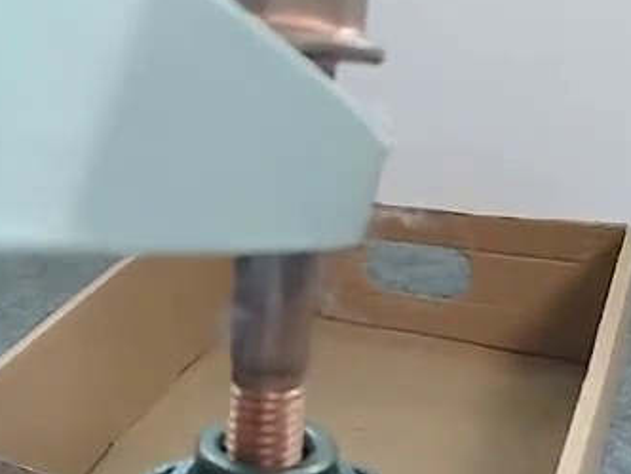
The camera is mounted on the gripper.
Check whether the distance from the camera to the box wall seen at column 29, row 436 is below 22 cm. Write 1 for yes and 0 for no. 0
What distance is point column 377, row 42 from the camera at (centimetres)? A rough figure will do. The depth is 44 cm.
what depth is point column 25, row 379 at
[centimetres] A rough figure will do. I'd say 28 cm.
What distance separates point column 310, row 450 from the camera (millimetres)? It's 119 mm away.
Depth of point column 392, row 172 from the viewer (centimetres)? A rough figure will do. That's 47 cm.
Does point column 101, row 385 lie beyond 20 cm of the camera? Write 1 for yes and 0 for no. 1
